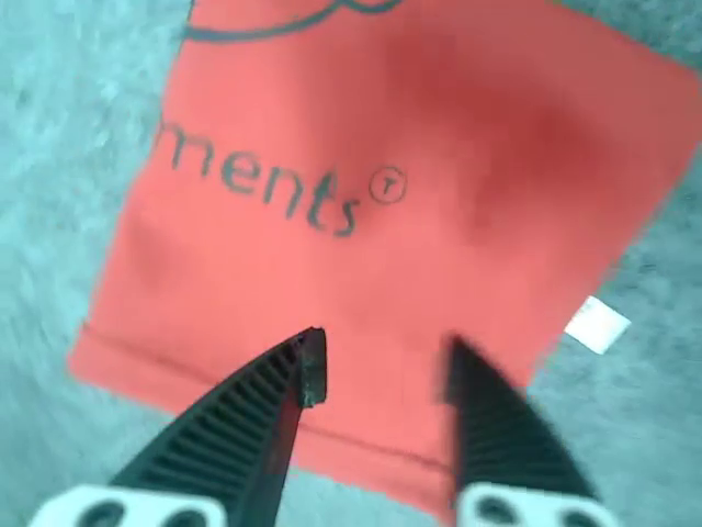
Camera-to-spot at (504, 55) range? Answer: 153 millimetres
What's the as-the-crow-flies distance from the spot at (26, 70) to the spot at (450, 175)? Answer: 150 millimetres
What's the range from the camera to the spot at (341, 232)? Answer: 176 millimetres
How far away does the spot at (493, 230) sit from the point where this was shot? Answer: 170 millimetres
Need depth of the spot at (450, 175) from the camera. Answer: 166 millimetres
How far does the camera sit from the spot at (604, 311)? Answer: 176 millimetres
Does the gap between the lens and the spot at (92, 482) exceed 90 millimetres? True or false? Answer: True
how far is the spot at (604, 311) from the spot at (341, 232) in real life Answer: 97 millimetres
